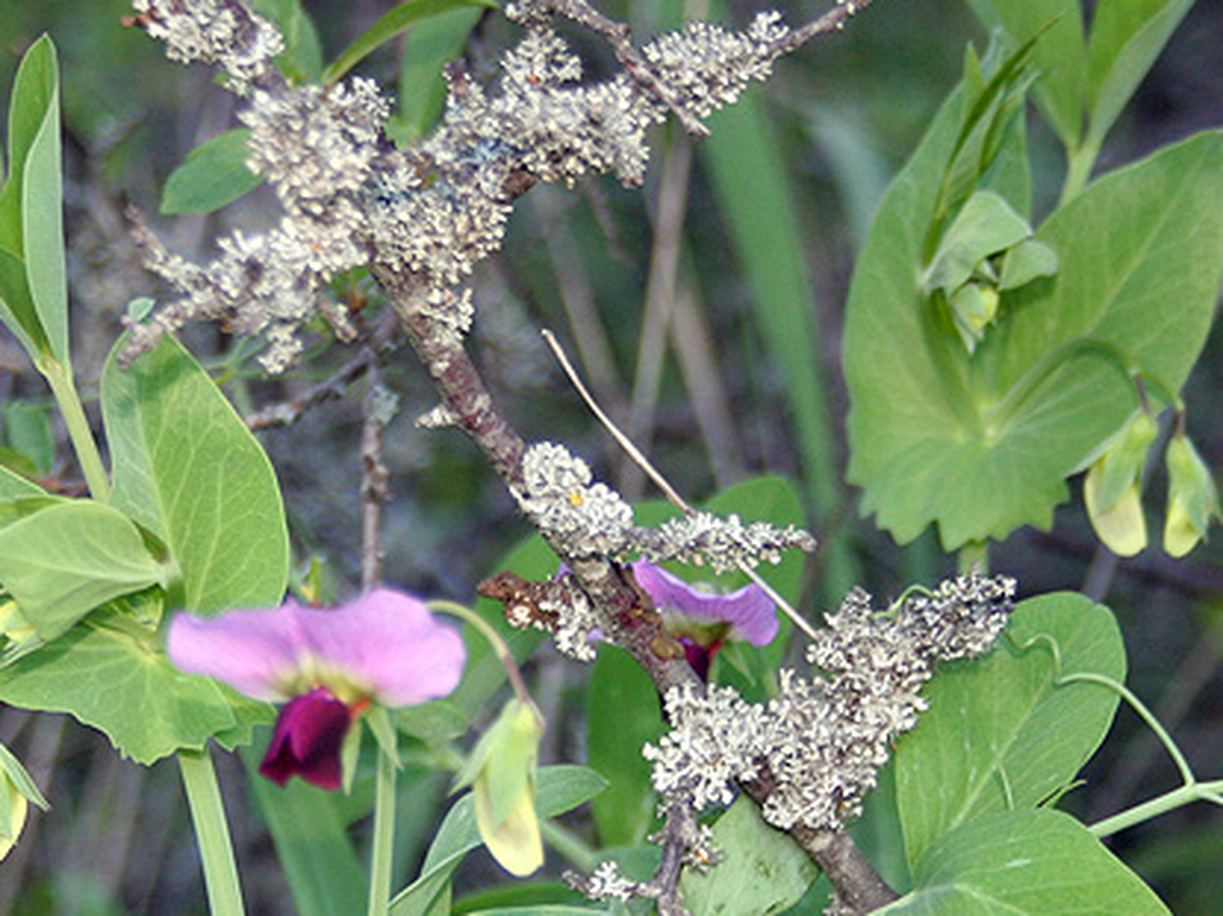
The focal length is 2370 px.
Relative to the camera, the pink pea flower at (x=322, y=670) sits at a depth of 21 cm.
The direct distance between the pink pea flower at (x=322, y=670) and the yellow-green flower bud at (x=508, y=790) works out to 2 cm.
